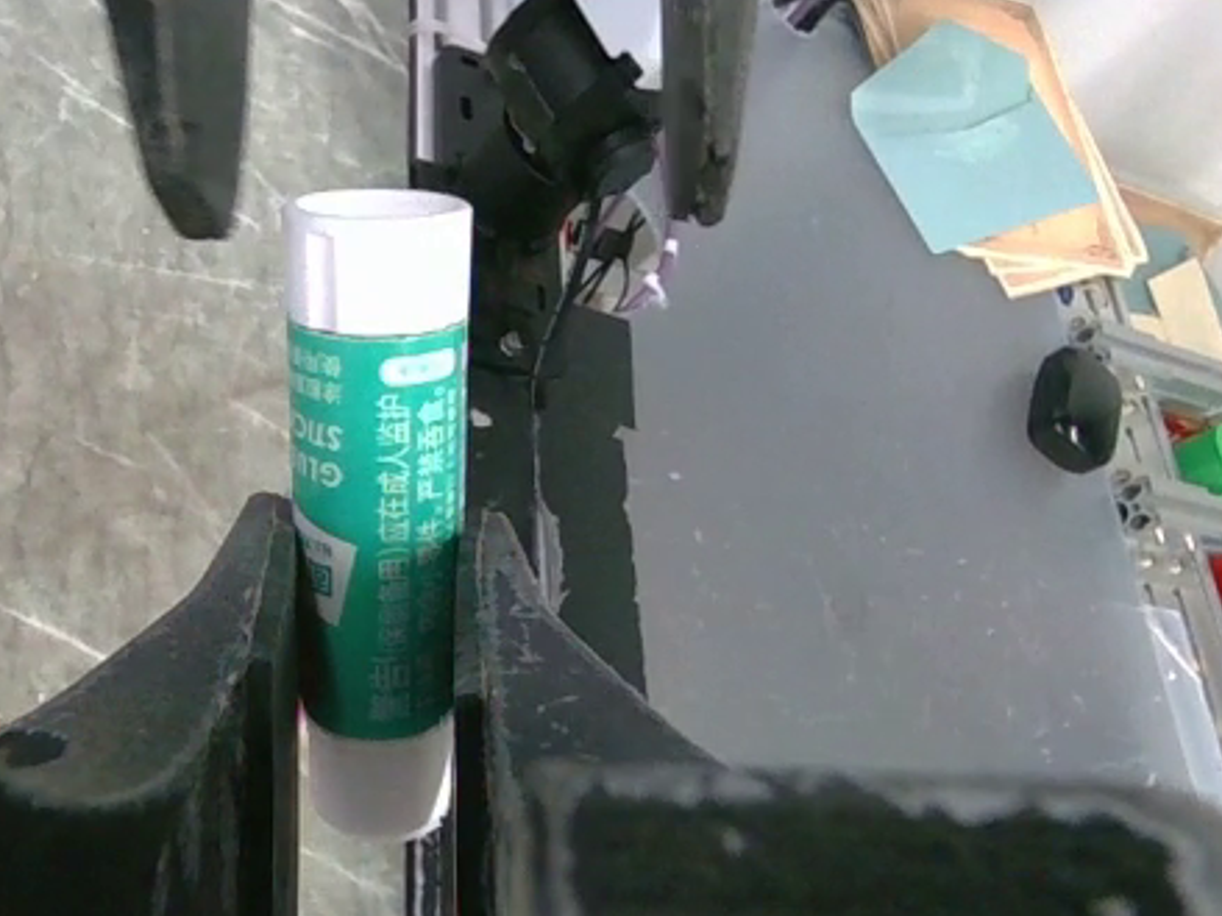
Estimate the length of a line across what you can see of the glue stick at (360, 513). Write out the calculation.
Actual size ≈ 1.8 cm
Endpoints: (296, 513), (460, 513)
Size in the image = 460 − 296 = 164 px
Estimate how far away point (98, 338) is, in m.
0.515
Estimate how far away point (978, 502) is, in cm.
72.2
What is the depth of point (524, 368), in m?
0.602
